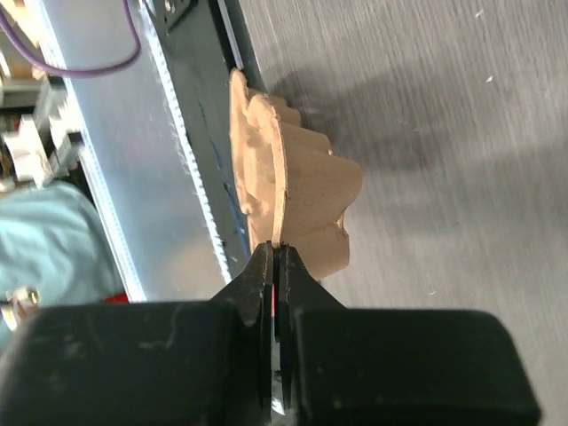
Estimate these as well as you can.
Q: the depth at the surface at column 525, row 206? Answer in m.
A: 0.19 meters
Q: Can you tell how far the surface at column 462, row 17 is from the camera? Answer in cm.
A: 19 centimeters
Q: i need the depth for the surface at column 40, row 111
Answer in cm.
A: 80 centimeters
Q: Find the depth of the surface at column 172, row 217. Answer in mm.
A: 513 millimeters
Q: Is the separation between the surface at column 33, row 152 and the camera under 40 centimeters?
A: no
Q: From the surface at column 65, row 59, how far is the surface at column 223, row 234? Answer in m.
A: 0.54 meters
